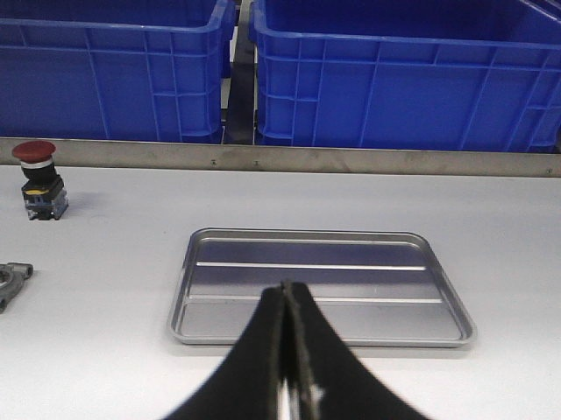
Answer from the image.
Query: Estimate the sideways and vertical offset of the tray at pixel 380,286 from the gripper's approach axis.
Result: Right by 8.8 cm, down by 13.8 cm.
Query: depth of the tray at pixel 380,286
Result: 38.8 cm.
